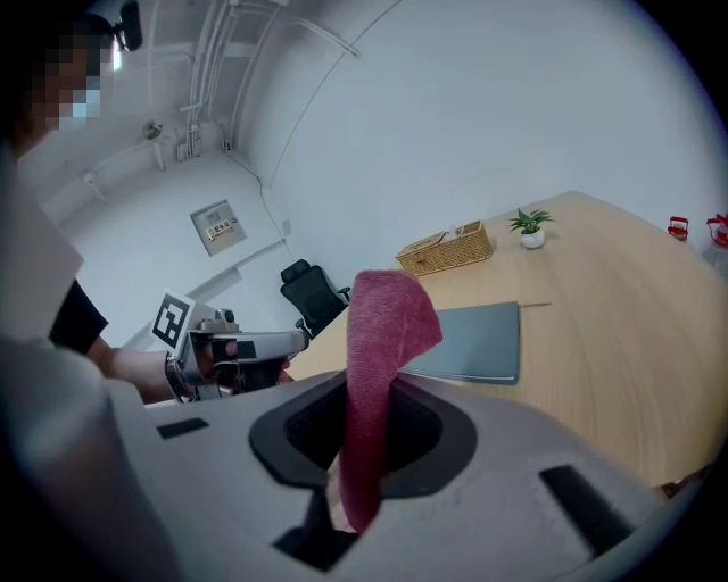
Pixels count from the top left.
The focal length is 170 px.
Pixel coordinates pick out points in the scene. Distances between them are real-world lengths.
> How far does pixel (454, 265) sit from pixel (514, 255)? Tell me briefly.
Estimated: 0.18m.
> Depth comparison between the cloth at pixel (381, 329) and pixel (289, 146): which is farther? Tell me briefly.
It would be pixel (289, 146).
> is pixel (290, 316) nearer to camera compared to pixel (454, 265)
no
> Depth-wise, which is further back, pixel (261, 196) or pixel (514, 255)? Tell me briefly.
Pixel (261, 196), I'd say.
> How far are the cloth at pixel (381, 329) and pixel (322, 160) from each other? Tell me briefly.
The distance is about 1.63m.
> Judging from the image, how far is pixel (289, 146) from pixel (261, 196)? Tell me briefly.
Just about 0.97m.
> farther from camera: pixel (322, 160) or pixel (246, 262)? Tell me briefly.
Probably pixel (246, 262).
